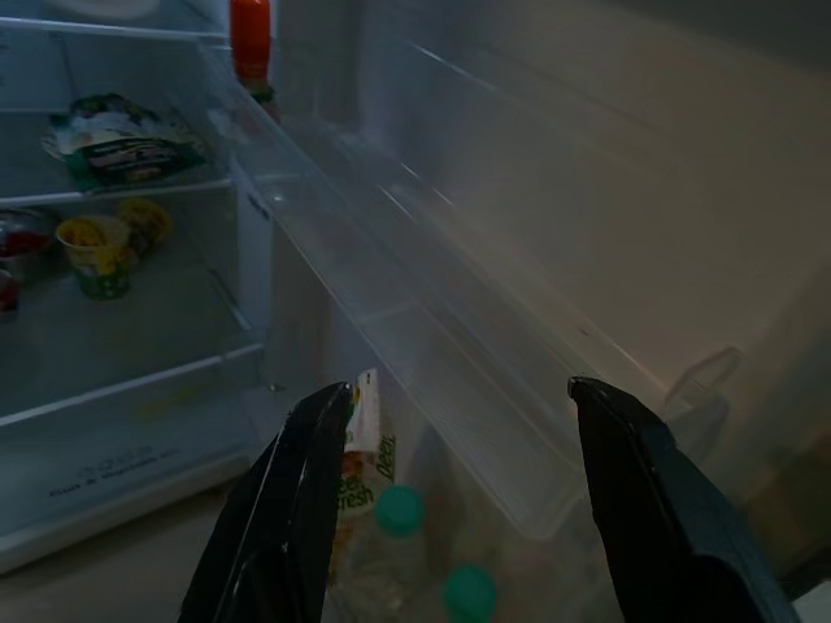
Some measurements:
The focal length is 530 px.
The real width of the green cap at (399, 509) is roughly 2.7 centimeters.
